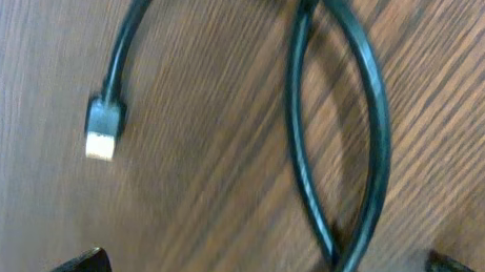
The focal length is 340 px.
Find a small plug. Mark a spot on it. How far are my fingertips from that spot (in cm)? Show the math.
Where the fingertips would meet: pixel (270, 268), depth ≈ 9.5 cm
Small plug: pixel (104, 119), depth ≈ 15.4 cm
Ahead = object depth − fingertip depth = 15.4 − 9.5 = 5.9 cm
Right of the fingertips ≈ -7.5 cm
Down from the fingertips ≈ -4.6 cm
Distance = √(ahead² + right² + down²) = √(5.9² + (-7.5)² + (-4.6)²) = 10.6 cm
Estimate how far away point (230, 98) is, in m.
0.129
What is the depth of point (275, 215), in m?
0.128
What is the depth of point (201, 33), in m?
0.131
